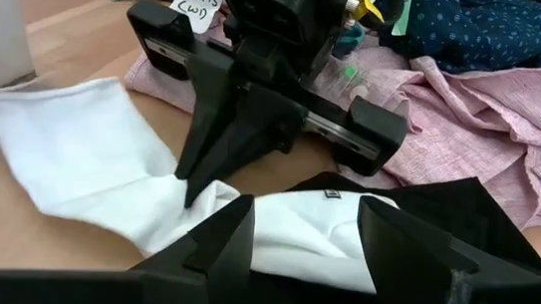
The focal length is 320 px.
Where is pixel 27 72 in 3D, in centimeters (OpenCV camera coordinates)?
(-17.3, -5.7, 22.6)

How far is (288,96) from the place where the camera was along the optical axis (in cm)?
18.7

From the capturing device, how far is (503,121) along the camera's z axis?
241mm

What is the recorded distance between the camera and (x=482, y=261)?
0.203 ft

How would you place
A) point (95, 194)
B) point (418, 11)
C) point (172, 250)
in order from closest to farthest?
point (172, 250) < point (95, 194) < point (418, 11)

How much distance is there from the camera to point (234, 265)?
0.266 feet

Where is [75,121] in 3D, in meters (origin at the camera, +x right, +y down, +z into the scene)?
(-0.127, -0.020, 0.207)

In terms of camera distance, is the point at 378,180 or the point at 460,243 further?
the point at 378,180

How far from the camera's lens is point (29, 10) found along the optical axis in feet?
1.01

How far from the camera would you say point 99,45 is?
28.9 centimetres

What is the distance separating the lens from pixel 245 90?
195 mm

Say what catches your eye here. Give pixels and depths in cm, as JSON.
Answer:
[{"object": "black garment", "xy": [464, 220], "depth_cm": 17.3}]

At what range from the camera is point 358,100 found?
0.18 metres

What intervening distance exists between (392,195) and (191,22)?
193mm

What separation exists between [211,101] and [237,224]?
0.12 meters

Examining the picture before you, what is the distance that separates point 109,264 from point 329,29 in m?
0.17

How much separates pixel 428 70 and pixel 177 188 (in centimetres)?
21.6

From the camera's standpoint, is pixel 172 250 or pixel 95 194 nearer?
pixel 172 250
